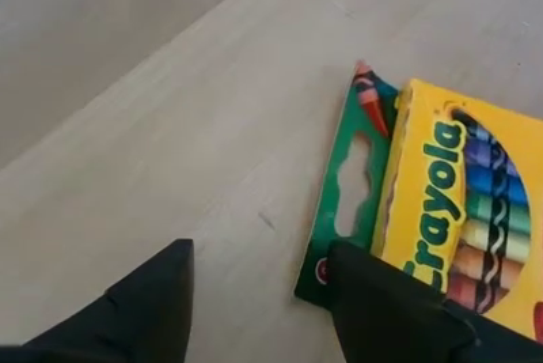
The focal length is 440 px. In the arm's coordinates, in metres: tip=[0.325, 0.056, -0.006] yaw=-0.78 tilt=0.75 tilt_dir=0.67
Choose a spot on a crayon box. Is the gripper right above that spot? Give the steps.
Crayon box: pixel (511, 225)
Spot straight below the gripper: (255, 264)
Gap right in the picture ≈ 0.062 m
Gap up in the picture ≈ 0.008 m
Picture right, in the arm's axes = (cos(yaw), sin(yaw)) = (cos(-0.78), sin(-0.78)) = (0.711, -0.703)
Picture up, in the arm's axes = (-sin(yaw), cos(yaw)) = (0.703, 0.711)
Move = gap right * picture right + gap up * picture up = 0.062 * (0.711, -0.703) + 0.008 * (0.703, 0.711) = (0.050, -0.038) m
Target = tip + move = (0.325, 0.056) + (0.050, -0.038) = (0.375, 0.018) m
Distance to move = sqrt(0.050^2 + (-0.038)^2) = 0.063 m
Lined up (within 0.02 m)? 0.063 >= 0.02, so no
